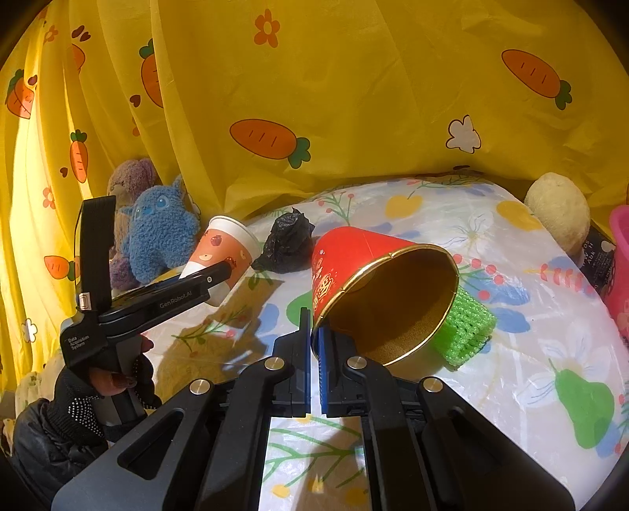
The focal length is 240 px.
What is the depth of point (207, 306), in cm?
31.6
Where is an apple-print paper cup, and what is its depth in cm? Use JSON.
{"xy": [226, 240], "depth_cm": 24.0}
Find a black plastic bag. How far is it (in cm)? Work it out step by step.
Location: (287, 250)
Edges: (276, 272), (306, 217)
Span in pixels = √((306 − 276)² + (272 − 217)²) = 63 px
Actual span ≈ 8.2 cm
Depth = focal length × actual span ÷ span in pixels = 240 × 8.2 ÷ 63 = 31.2 cm
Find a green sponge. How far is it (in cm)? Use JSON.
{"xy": [466, 329], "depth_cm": 13.7}
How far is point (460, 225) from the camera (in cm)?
26.5
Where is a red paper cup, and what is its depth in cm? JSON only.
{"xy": [387, 291], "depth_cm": 15.6}
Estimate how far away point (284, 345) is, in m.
0.093
